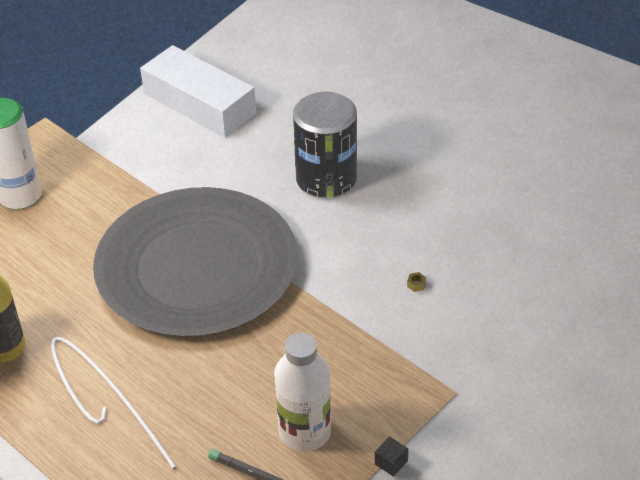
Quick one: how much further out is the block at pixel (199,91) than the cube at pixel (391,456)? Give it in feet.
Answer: The block at pixel (199,91) is 1.2 ft farther back.
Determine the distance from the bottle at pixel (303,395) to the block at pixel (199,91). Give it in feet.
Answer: Just about 1.8 ft.
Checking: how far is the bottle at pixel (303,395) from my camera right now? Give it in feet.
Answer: Roughly 4.0 ft.
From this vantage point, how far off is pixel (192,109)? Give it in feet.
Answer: Its depth is about 5.3 ft.
